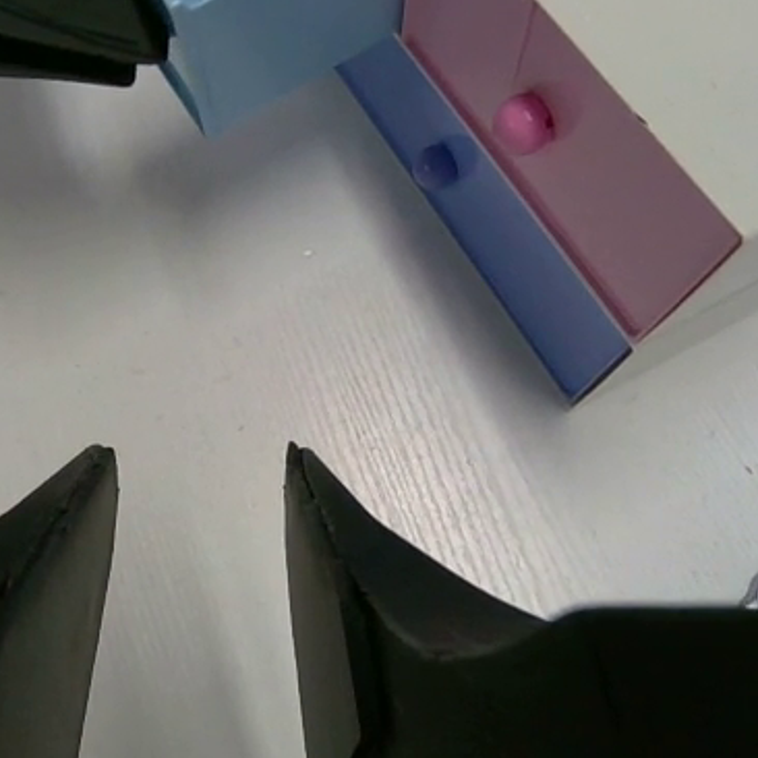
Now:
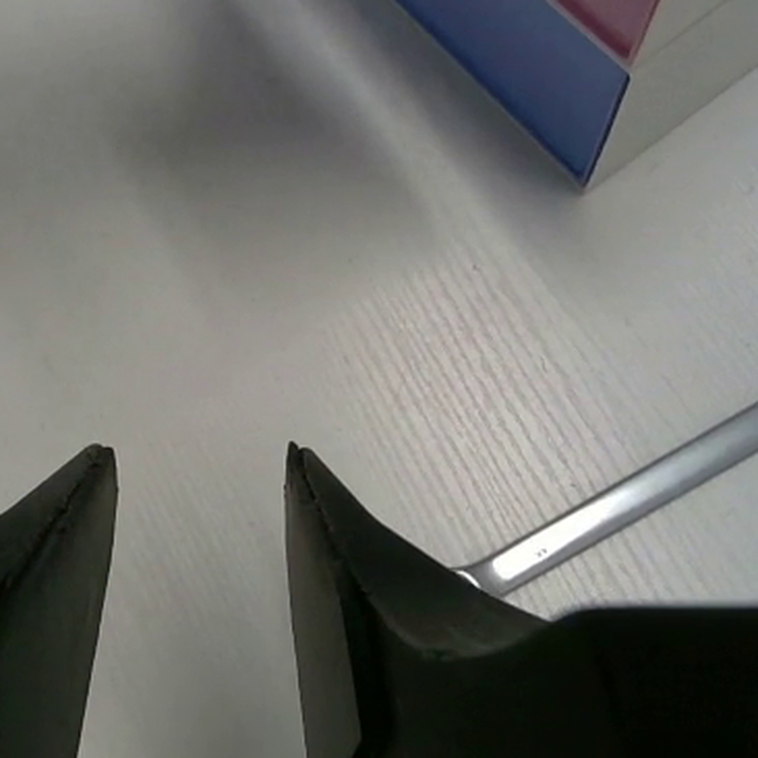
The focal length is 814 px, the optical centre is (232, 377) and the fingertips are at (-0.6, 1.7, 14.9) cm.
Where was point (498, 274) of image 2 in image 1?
[487, 470]
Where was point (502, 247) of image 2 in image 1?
[493, 446]
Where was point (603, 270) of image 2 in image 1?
[579, 482]
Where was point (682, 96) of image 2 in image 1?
[664, 347]
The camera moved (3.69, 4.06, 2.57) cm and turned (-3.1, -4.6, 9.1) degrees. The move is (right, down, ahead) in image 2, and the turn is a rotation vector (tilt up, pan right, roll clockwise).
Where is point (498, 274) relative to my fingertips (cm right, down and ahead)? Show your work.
Match in image 1: (487, 470)
Lens distortion: small
Corrected for the turn = (487, 470) rotated by (3.1, 4.6, -9.1) degrees = (568, 380)
Disparity in y = 380 - 274 = 106 px
Pixels from centre = 380 - 377 = 3 px
Depth = (focal length * move down - pixels from centre * move ahead) / disparity = (814 * 4.06 - 3 * 2.57) / 106 = (3304.84 - 7.71) / 106 = 3297.13 / 106 = 31.1 cm
Right of the camera = (x - centre x) * depth / focal length = (498 - 232) * 31.1 / 814 = 10.2 cm
Down from the camera = (y - centre y) * depth / focal length = (274 - 377) * 31.1 / 814 = -3.9 cm
From the fingertips = (right, down, depth) - fingertips = (10.2, -3.9, 31.1) - (-0.6, 1.7, 14.9) = (10.8, -5.6, 16.2) cm
Would closing now pinch that exact spot? no
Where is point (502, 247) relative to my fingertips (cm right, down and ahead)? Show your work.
Match in image 1: (493, 446)
Lens distortion: small
Corrected for the turn = (493, 446) rotated by (3.1, 4.6, -9.1) degrees = (571, 355)
Disparity in y = 355 - 247 = 108 px
Pixels from centre = 355 - 377 = -22 px
Depth = (focal length * move down - pixels from centre * move ahead) / disparity = (814 * 4.06 - (-22) * 2.57) / 108 = (3304.84 - (-56.54)) / 108 = 3361.38 / 108 = 31.1 cm
Right of the camera = (x - centre x) * depth / focal length = (502 - 232) * 31.1 / 814 = 10.3 cm
Down from the camera = (y - centre y) * depth / focal length = (247 - 377) * 31.1 / 814 = -5.0 cm
From the fingertips = (right, down, depth) - fingertips = (10.3, -5.0, 31.1) - (-0.6, 1.7, 14.9) = (10.9, -6.7, 16.2) cm
Would closing now pinch that exact spot? no
